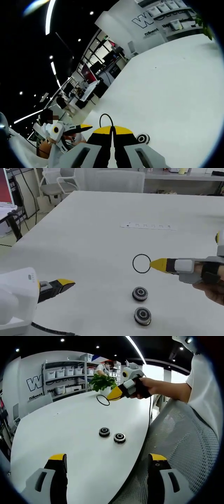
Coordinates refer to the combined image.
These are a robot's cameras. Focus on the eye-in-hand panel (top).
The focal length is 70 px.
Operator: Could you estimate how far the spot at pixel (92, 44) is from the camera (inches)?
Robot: 130.3 inches
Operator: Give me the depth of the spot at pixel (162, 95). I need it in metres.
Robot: 0.246 metres
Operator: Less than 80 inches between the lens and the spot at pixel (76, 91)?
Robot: No
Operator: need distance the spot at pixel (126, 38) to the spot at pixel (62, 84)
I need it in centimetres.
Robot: 507.3 centimetres
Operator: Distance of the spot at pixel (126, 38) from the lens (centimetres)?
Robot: 184.9 centimetres
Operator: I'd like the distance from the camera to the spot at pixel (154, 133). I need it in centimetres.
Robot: 16.9 centimetres
